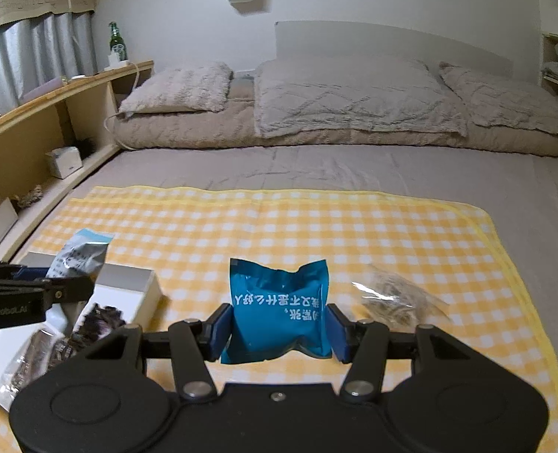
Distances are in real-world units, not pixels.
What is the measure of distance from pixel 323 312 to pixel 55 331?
0.200m

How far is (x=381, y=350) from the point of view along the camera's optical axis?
0.232 feet

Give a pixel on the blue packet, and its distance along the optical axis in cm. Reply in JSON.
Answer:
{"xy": [278, 310], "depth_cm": 12.8}

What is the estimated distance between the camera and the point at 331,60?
2.892 feet

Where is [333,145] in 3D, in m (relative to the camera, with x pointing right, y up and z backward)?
(0.161, 0.245, -0.792)

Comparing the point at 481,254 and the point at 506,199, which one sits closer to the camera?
the point at 481,254

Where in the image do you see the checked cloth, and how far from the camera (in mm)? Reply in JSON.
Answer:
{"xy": [311, 221], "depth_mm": 488}

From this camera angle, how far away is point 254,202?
549 mm

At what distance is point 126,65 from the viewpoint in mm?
849

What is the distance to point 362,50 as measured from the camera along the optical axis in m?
0.935

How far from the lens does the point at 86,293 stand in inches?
6.94

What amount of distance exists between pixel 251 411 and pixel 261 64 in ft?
3.707

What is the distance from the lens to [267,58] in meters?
1.000

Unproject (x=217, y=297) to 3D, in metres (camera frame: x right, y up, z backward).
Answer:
(-0.086, -0.098, -0.368)

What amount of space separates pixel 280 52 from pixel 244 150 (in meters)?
0.533

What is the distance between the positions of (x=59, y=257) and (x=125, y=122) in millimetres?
832

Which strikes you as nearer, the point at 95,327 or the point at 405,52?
the point at 95,327

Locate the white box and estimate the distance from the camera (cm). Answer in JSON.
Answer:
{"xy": [126, 286], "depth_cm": 35.2}

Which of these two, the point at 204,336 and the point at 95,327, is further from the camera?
the point at 95,327

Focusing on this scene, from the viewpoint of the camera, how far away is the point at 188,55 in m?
0.995
